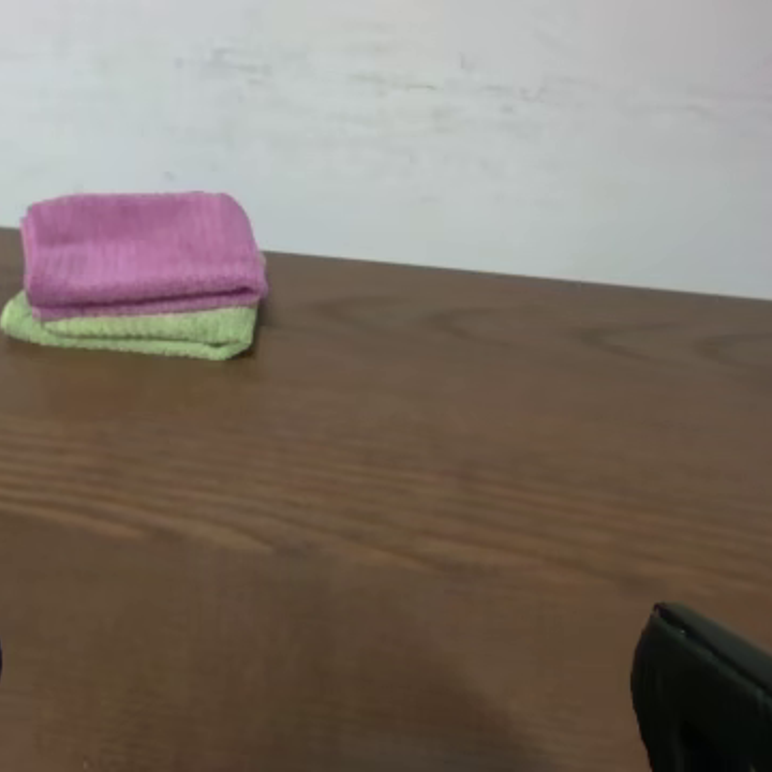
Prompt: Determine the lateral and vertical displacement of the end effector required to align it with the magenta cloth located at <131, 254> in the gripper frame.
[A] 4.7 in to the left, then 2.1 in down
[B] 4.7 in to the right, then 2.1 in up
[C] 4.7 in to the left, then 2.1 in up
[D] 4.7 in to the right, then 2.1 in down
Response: A

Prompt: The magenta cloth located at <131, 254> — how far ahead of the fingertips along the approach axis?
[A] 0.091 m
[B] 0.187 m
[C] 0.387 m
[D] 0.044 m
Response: C

